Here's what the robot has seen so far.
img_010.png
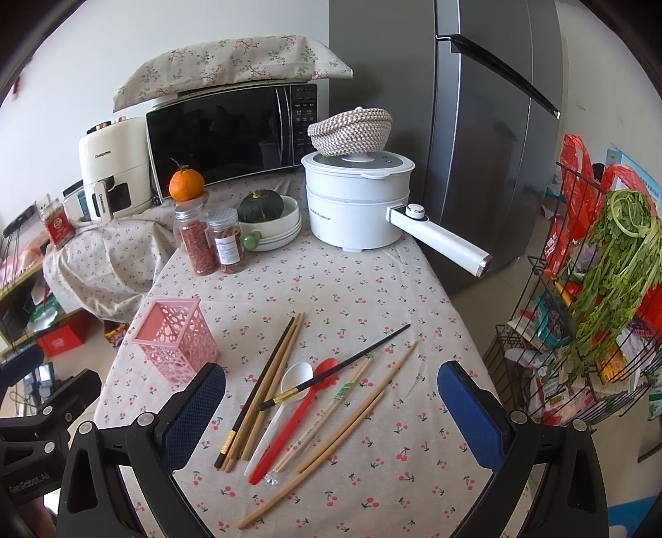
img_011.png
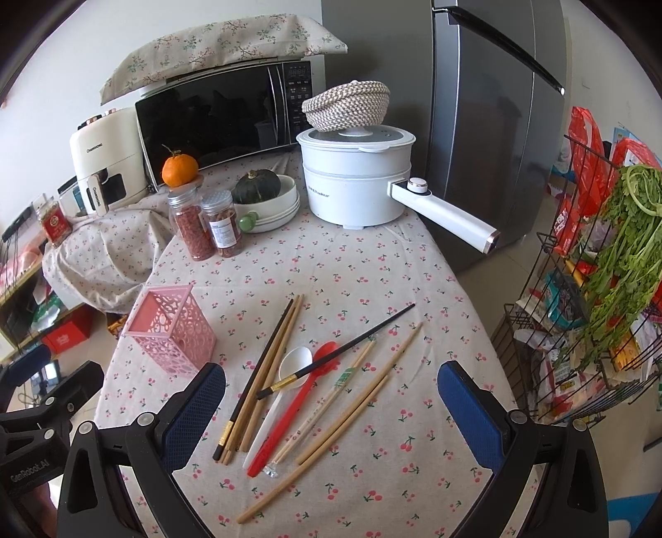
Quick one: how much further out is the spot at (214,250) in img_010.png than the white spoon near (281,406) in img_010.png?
approx. 181 millimetres
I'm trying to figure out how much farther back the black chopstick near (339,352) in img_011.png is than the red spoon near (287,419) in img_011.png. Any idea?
approx. 54 millimetres
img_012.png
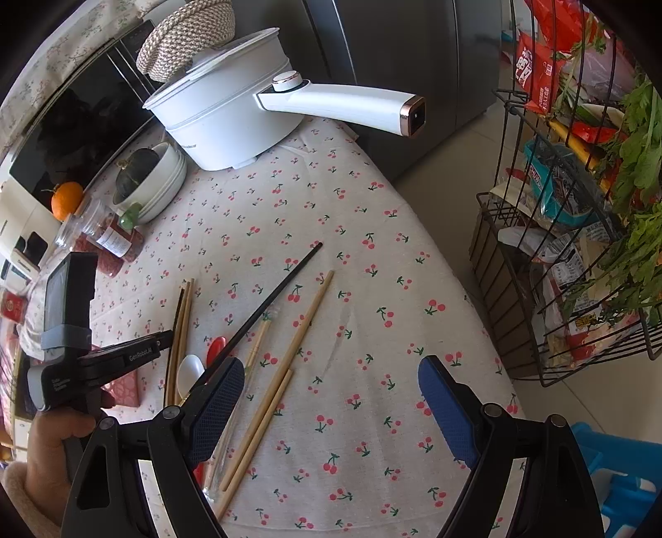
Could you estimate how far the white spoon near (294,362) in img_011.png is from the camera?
approx. 296 millimetres
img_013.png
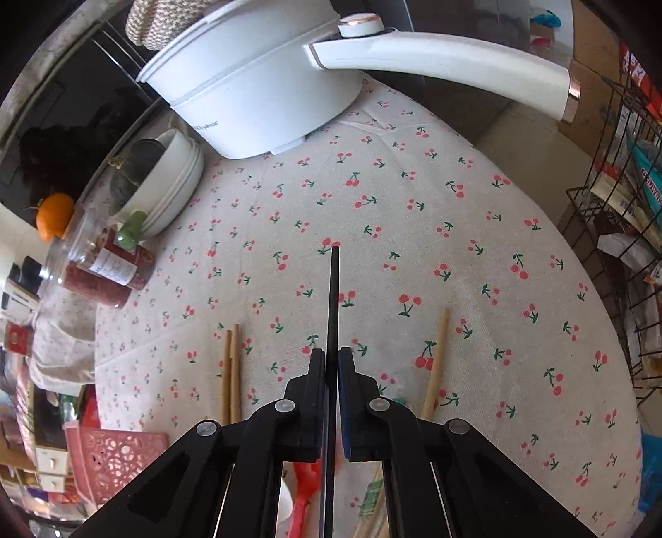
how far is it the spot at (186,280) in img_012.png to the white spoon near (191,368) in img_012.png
approx. 123 millimetres
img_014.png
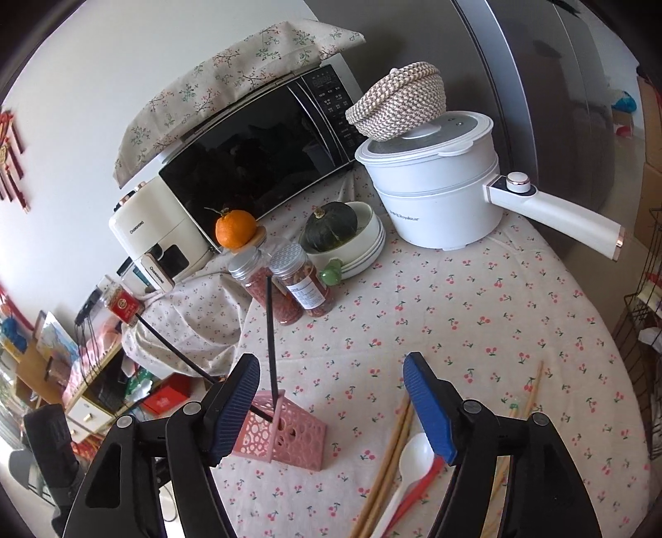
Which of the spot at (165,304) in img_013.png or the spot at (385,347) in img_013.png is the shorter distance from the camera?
the spot at (385,347) in img_013.png
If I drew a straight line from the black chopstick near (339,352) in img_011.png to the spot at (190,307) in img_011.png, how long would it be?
approx. 191 millimetres
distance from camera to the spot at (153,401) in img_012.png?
approx. 231 millimetres
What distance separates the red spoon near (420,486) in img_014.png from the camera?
approx. 189 millimetres
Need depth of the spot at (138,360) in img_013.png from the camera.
approx. 229 millimetres
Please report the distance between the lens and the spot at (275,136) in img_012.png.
approx. 319 millimetres
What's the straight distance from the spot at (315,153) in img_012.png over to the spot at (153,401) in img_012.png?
approx. 387 millimetres
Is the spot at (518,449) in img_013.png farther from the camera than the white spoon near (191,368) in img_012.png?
nope
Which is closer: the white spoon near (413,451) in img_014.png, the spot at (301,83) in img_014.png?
the white spoon near (413,451) in img_014.png
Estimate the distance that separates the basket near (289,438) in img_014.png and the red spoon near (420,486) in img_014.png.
approx. 145 millimetres
